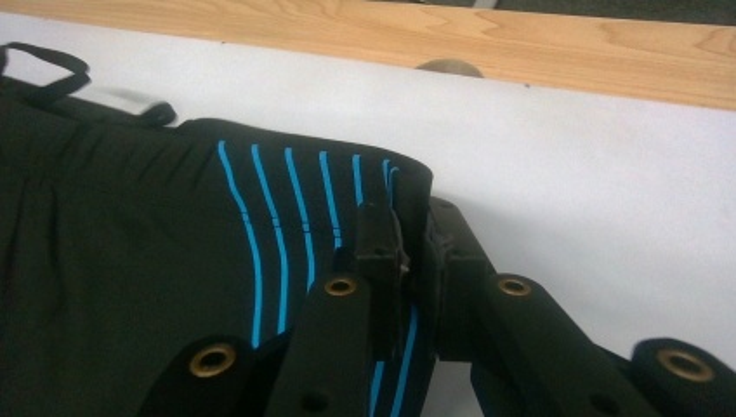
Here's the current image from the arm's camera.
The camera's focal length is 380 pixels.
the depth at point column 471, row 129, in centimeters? Roughly 18.2 centimeters.
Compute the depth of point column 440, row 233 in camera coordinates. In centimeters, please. Roughly 8.5 centimeters.
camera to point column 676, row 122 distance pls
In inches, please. Roughly 6.6 inches.
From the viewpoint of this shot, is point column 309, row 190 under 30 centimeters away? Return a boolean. True
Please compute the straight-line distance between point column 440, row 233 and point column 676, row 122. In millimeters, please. Roughly 153 millimeters.
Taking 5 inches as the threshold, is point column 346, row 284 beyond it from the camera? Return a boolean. False
